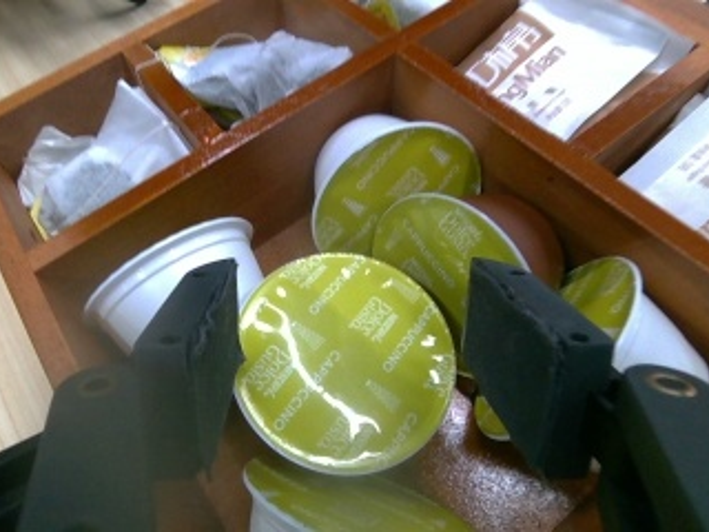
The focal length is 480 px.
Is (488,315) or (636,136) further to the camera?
(636,136)

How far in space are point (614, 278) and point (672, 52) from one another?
0.252 feet

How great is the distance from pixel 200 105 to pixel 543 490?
0.487 ft

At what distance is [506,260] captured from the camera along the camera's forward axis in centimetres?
9.5

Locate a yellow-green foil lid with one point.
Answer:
[346,360]

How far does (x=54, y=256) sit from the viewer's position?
0.12 meters

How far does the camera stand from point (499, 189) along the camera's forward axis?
0.475 feet

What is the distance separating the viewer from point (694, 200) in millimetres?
130

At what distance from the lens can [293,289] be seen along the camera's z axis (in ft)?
0.33

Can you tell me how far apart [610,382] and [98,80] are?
0.17 meters

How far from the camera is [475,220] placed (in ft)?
0.37

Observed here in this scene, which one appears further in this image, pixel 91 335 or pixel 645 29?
pixel 645 29

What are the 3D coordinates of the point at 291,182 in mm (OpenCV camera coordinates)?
(-21, -28, 159)

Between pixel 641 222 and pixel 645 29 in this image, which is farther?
pixel 645 29

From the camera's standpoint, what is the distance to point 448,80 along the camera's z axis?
141mm

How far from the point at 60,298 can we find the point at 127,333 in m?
0.02

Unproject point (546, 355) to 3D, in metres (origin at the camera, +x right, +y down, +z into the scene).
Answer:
(0.028, 0.013, 0.074)

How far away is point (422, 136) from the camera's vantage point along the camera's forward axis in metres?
0.13
